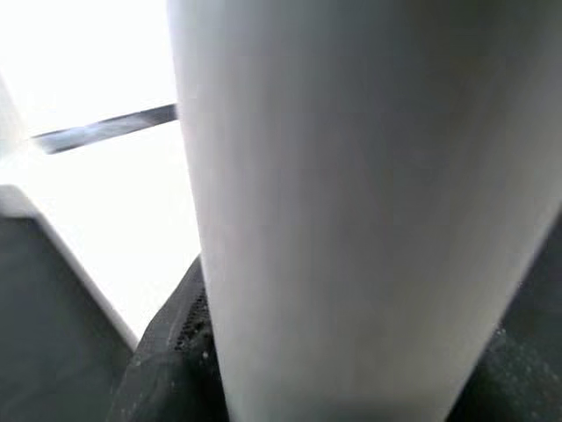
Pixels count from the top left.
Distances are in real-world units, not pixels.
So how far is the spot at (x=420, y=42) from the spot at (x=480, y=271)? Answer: 1.2 inches.
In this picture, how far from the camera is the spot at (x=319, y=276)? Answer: 1.9 inches.
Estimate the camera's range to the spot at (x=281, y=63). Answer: 1.5 inches.
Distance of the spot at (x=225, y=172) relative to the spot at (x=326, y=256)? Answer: 0.7 inches.
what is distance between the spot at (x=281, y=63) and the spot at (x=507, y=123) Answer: 1.0 inches.
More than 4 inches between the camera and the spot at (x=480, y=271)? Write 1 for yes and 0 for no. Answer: 0
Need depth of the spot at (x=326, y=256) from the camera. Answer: 1.8 inches.
